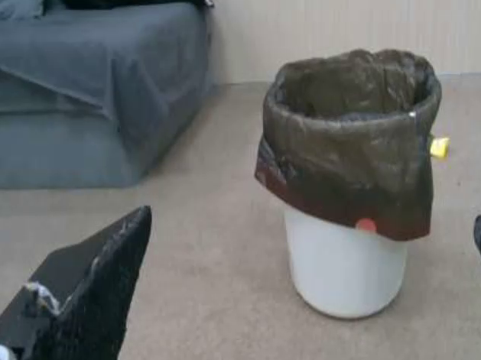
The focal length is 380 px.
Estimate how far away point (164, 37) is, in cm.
105.8
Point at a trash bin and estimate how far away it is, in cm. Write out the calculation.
Pixel: (352, 211)
Opposite edges: (256, 175), (432, 189)
Size in pixels = √((432 − 256)² + (189 − 175)²) = 177 px
Actual size ≈ 25.5 cm
Depth = focal length × actual size ÷ size in pixels = 380 × 25.5 ÷ 177 = 54.7 cm
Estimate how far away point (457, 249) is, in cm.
69.1
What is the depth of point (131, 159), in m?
0.99
